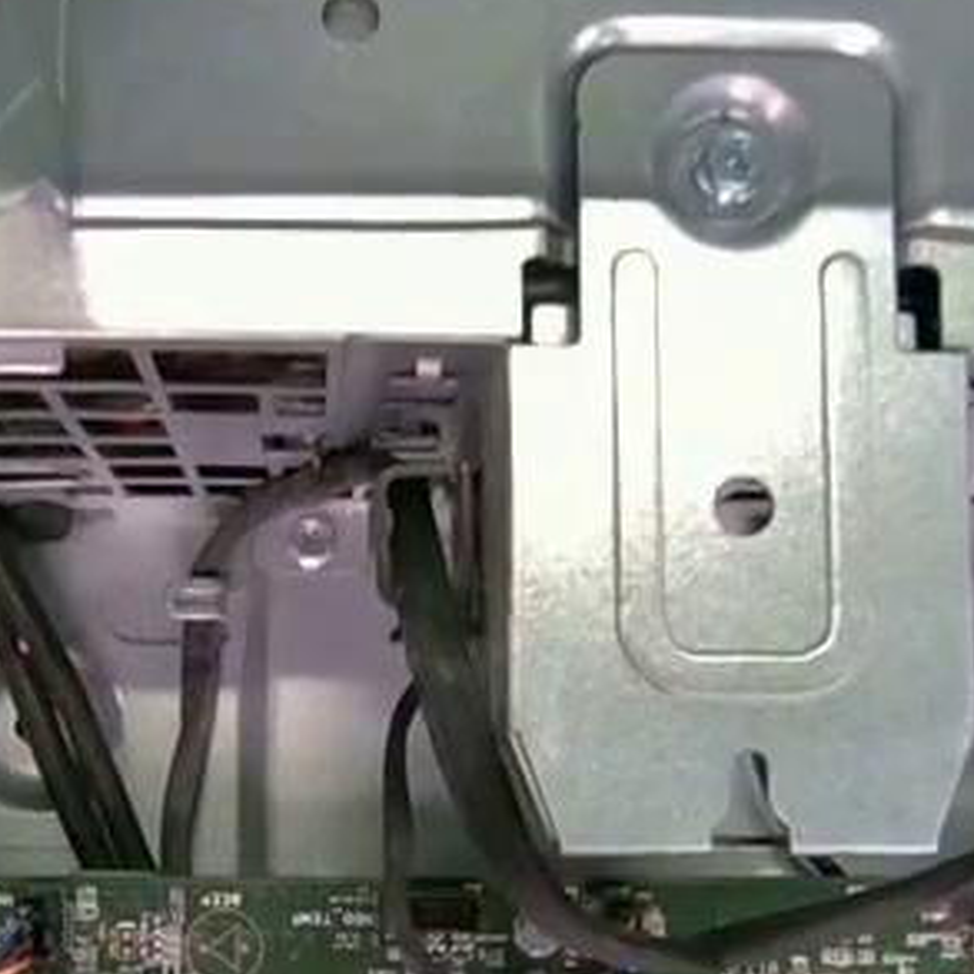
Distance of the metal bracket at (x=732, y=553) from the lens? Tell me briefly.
5.4 inches or so.
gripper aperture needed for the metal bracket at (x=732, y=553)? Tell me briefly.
I'd estimate 1.9 inches.
